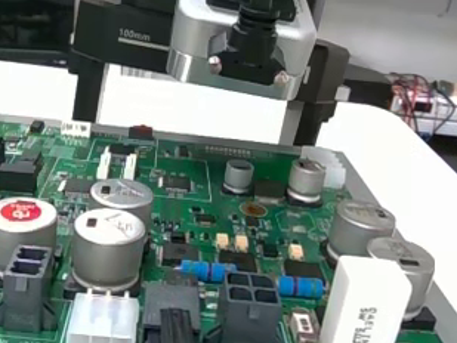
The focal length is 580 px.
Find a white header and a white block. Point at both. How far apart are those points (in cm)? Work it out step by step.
White header: at (105, 333), depth ~ 12.3 cm
White block: at (360, 311), depth ~ 12.8 cm
Gap in the image plane ~ 5.6 cm
Depth gap = 12.8 - 12.3 = 0.5 cm
Straight-line distance = sqrt(gap in the image plane**2 + depth gap**2) = sqrt(5.6**2 + 0.5**2) = 5.6 cm
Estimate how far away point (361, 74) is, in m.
2.659
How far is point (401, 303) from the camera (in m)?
0.127
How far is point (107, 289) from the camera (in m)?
0.149
